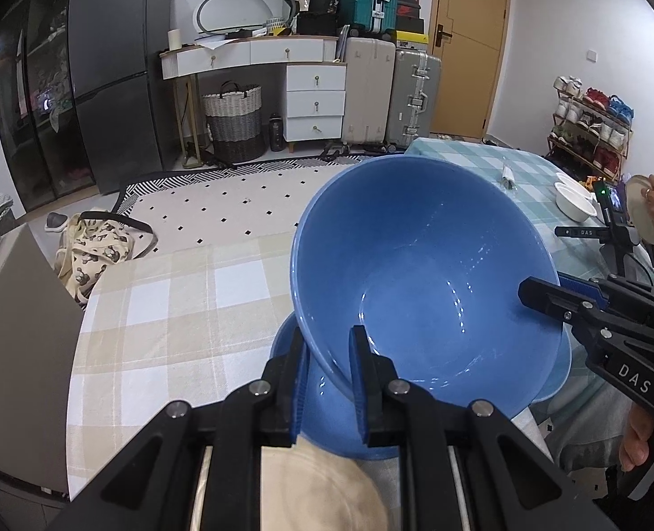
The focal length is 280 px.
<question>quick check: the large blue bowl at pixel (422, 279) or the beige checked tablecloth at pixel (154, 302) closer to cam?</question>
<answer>Should be the large blue bowl.</answer>
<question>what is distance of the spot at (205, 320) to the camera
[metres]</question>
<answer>Its depth is about 0.34 m.</answer>
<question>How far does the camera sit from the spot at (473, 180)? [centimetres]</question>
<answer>The depth is 17 cm.</answer>
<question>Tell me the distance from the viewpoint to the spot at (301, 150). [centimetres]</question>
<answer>Its depth is about 163 cm.</answer>
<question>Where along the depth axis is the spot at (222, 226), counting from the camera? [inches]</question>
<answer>About 41 in.</answer>
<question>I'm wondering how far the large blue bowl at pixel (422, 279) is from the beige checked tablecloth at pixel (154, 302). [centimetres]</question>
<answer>Approximately 36 cm.</answer>
